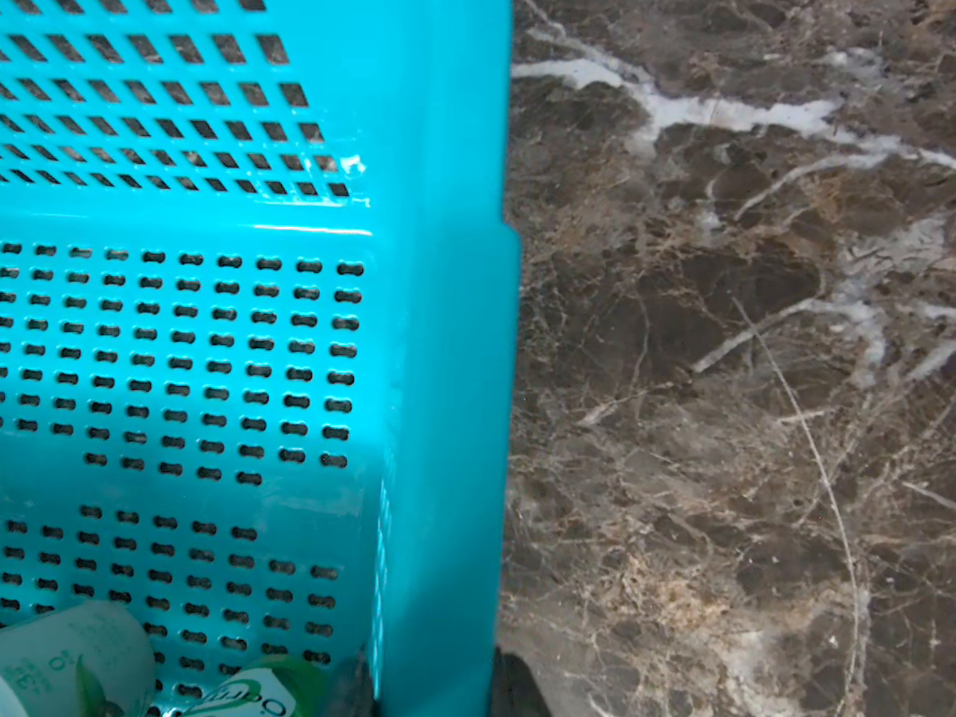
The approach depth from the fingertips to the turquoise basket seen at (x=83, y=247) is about 13.2 cm.
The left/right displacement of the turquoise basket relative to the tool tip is 12.4 cm left.
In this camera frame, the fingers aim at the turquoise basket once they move up.
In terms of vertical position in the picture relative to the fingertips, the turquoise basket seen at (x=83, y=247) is further up.
